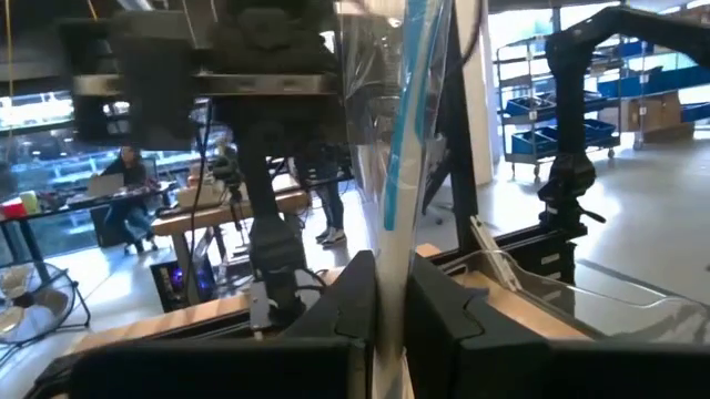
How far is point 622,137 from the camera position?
17.191 ft

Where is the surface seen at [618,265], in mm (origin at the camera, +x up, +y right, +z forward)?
(-417, 1738, 2365)

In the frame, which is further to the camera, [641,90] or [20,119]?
[641,90]

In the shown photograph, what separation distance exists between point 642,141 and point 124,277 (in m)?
6.88

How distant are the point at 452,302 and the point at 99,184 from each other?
4129 millimetres

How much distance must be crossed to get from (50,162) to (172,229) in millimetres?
3102

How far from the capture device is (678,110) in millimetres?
5043

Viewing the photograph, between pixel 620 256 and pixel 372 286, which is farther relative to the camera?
pixel 620 256

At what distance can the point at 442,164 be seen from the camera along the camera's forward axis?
0.66 metres

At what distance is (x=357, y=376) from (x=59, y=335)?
139.07 inches

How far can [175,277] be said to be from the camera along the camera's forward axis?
2322mm

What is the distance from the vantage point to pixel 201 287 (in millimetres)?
2060

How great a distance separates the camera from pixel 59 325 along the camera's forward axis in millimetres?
2699

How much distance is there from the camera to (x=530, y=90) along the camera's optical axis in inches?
194.74

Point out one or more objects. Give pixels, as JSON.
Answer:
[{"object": "clear wrapper", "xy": [405, 144]}]

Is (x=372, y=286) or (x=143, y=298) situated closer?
(x=372, y=286)

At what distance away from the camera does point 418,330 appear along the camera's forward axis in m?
0.08

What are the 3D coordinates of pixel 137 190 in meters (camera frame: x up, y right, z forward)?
(0.124, -2.125, 3.439)
